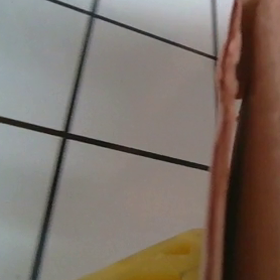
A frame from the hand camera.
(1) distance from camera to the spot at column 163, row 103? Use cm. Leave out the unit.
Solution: 26.8
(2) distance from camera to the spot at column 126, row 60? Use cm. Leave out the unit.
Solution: 27.4
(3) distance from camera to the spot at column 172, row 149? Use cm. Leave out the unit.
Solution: 25.2
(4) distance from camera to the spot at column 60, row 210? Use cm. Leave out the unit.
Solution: 21.0
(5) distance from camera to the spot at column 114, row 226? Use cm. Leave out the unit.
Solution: 21.5
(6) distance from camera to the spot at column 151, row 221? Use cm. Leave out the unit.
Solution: 22.4
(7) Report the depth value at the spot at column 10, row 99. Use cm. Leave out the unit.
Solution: 23.0
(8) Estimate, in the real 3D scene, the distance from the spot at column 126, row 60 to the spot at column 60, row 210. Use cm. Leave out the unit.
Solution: 11.3
